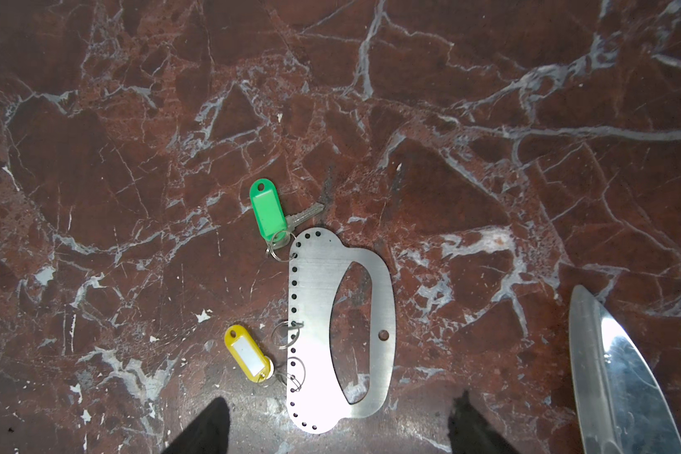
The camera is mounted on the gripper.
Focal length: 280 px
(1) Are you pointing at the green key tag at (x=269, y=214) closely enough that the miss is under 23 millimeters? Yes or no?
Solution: no
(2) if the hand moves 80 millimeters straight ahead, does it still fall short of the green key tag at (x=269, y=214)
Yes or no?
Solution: yes
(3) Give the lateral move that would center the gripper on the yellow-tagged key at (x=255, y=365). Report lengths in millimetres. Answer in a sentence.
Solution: Lining my fingers up with the yellow-tagged key at (x=255, y=365) takes a sideways move of 62 millimeters left.
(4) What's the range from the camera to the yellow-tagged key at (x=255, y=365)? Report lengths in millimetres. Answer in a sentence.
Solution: In this image, the depth of the yellow-tagged key at (x=255, y=365) is roughly 226 millimeters.
